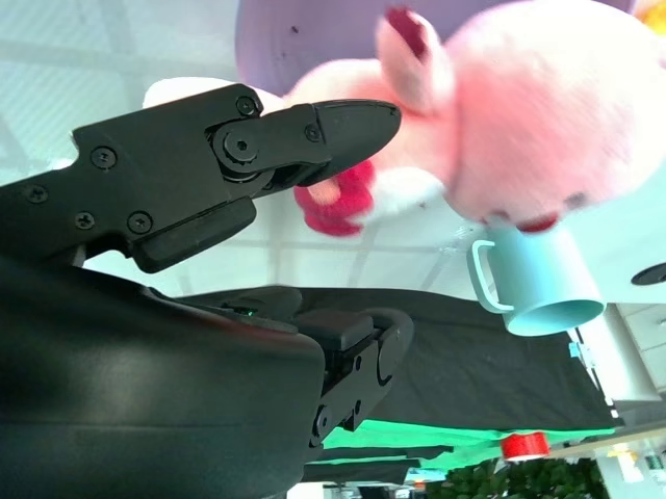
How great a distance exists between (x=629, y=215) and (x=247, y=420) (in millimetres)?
438

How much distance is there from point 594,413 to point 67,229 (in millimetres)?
1036

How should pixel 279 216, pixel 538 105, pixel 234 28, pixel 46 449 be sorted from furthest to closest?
pixel 279 216 > pixel 234 28 > pixel 538 105 > pixel 46 449

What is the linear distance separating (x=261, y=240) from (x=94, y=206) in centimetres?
30.9

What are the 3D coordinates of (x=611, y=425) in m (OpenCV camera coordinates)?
(0.580, 0.366, 0.854)

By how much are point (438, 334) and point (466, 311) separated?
0.08 meters

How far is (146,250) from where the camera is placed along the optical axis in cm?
7.3

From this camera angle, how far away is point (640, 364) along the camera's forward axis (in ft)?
5.65

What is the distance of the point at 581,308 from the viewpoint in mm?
337

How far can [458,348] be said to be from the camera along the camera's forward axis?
32.06 inches

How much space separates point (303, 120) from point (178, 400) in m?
0.06

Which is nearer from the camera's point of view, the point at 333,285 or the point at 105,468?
the point at 105,468

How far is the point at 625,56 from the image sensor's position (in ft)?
0.47

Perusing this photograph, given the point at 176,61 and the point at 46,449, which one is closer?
the point at 46,449

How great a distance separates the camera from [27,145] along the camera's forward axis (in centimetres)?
26.2

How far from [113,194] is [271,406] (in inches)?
1.81

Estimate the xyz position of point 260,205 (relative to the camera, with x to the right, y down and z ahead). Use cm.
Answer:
(-6.1, -3.8, 33.5)

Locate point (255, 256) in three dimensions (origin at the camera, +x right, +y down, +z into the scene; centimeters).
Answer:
(-7.7, 0.4, 39.5)

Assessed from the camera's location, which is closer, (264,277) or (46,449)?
(46,449)

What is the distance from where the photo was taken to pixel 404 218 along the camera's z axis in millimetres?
365

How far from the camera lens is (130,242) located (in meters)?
0.07

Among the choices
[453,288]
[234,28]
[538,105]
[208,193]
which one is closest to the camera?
[208,193]

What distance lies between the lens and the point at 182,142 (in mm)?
76
